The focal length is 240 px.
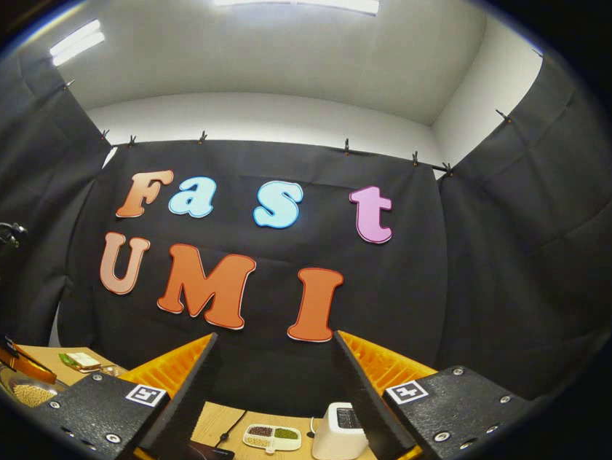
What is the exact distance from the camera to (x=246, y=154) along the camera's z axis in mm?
942

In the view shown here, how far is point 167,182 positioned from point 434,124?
2.301m

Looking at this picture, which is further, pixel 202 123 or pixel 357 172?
pixel 202 123

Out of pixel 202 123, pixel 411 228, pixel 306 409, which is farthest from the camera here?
pixel 202 123

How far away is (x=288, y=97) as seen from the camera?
1831 mm

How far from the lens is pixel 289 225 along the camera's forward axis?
2.695 feet

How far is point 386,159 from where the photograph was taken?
3.198 ft

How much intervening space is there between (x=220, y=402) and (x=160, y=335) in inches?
13.83

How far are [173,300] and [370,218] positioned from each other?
770 mm

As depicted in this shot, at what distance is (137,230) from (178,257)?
0.868 ft

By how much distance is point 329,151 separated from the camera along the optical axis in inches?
38.22

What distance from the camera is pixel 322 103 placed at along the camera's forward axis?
184.3 centimetres

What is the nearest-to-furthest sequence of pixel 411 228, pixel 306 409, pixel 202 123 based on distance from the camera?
pixel 306 409 → pixel 411 228 → pixel 202 123

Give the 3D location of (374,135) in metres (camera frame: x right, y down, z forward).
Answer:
(0.573, -0.860, 1.759)

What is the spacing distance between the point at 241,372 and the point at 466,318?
32.65 inches

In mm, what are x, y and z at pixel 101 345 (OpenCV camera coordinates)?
(-854, 550, 614)

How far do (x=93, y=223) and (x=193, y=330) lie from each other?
2.561 ft

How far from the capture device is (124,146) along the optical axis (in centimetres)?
99.1

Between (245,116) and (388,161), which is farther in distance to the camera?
(245,116)

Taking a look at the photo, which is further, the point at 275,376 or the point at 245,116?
the point at 245,116

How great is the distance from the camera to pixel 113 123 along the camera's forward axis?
157.9 cm

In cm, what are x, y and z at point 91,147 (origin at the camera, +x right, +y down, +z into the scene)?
(-113.3, -56.6, 83.8)

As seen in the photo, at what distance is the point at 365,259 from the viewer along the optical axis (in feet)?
2.619
